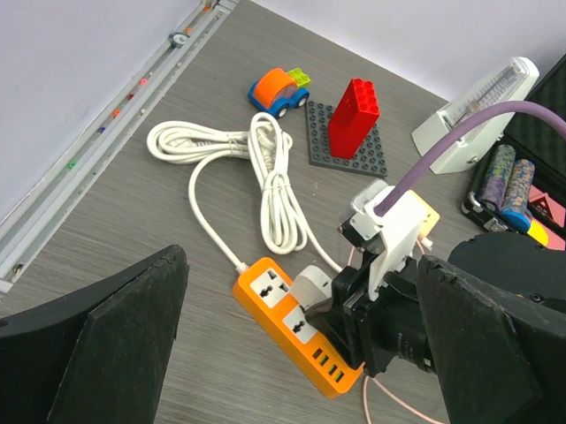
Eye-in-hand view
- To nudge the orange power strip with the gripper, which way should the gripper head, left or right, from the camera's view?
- left
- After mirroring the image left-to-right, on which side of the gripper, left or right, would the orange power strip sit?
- right
